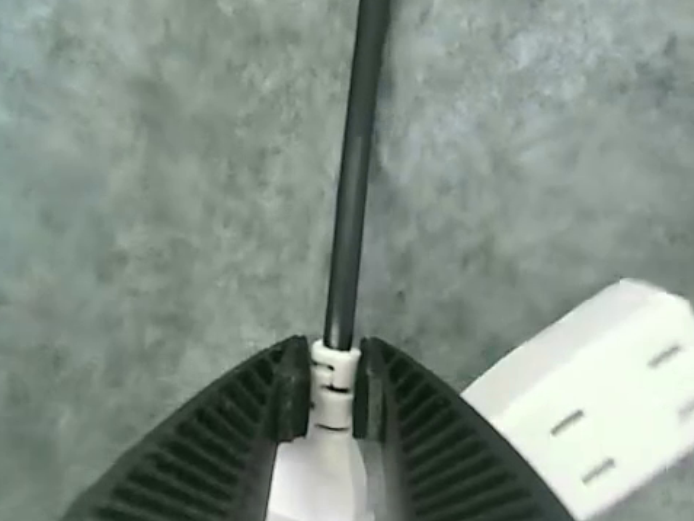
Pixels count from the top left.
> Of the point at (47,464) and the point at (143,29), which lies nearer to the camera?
point at (143,29)
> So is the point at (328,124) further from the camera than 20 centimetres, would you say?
no
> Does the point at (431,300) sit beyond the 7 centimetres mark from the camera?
yes
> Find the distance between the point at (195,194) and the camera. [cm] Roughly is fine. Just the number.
13
